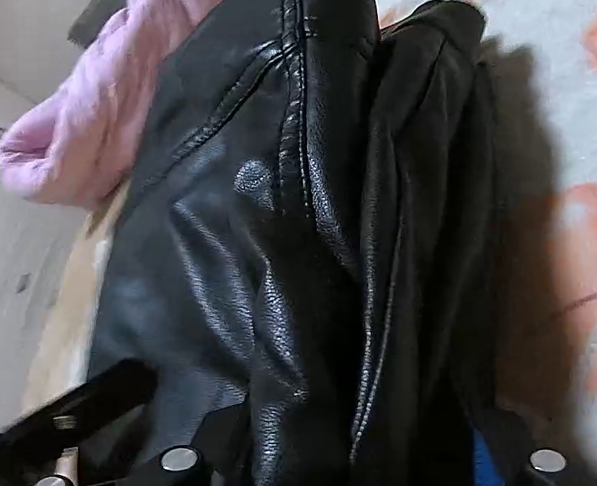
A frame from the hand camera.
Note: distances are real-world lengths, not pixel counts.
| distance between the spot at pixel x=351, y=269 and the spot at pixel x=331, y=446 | 4.6cm. |
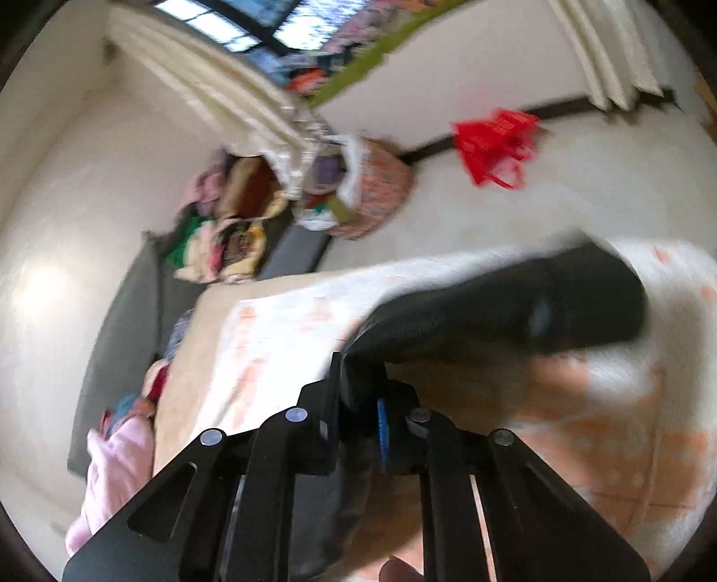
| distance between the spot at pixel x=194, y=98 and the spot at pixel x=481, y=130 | 159.8cm. |
